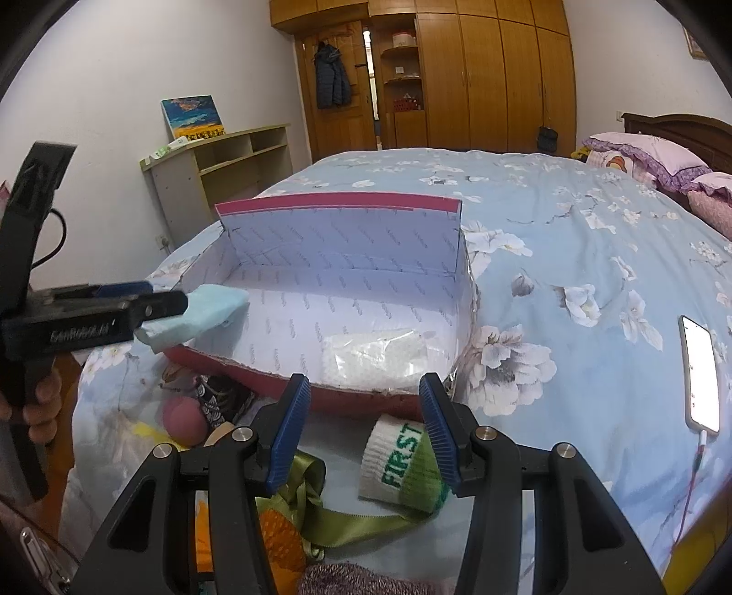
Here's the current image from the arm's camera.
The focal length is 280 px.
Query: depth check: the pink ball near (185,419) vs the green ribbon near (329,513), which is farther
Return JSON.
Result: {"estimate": "pink ball"}
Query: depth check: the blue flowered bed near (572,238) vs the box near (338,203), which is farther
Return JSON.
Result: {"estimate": "blue flowered bed"}
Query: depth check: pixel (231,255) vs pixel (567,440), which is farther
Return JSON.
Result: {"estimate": "pixel (231,255)"}
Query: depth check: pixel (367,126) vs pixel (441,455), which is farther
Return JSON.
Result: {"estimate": "pixel (367,126)"}
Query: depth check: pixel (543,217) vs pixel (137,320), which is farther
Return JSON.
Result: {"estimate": "pixel (543,217)"}
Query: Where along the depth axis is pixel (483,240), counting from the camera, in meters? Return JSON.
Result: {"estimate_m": 0.319}
